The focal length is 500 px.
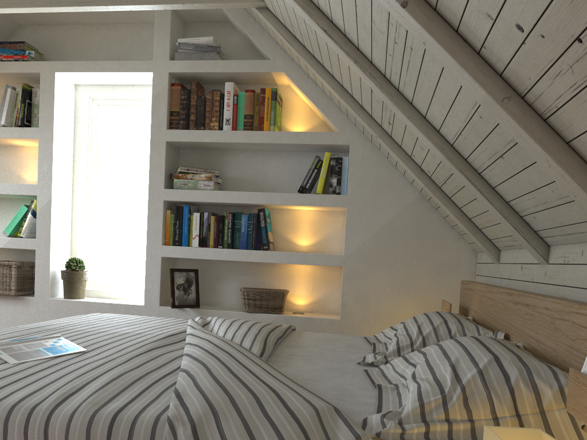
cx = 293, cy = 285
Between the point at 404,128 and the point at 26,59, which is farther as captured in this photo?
the point at 26,59

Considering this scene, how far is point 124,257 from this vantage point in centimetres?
331

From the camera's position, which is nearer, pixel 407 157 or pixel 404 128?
pixel 404 128

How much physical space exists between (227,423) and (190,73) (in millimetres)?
2430

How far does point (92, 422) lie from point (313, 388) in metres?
0.53

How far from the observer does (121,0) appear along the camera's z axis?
2294mm

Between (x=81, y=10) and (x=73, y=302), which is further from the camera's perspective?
(x=73, y=302)

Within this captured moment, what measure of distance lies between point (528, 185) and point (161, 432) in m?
1.07

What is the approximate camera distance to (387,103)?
1.65 meters

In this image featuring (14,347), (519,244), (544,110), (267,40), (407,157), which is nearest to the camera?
(544,110)

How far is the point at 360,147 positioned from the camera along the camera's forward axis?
2.69 meters

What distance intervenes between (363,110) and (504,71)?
4.24ft

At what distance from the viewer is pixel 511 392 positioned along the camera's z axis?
0.97 m

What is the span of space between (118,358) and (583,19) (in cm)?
124

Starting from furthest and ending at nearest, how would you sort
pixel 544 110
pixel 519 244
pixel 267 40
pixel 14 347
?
pixel 267 40 > pixel 519 244 > pixel 14 347 > pixel 544 110

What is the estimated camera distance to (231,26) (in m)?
2.96

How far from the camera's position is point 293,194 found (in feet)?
9.02

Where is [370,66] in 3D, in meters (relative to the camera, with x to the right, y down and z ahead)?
(0.25, -0.70, 1.60)

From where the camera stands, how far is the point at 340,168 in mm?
2732

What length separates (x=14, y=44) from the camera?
297 cm

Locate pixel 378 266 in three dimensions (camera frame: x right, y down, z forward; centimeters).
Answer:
(45, -10, 270)

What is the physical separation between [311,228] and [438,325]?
4.56 feet

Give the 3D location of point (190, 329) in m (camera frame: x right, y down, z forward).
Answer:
(-0.38, 0.16, 1.86)
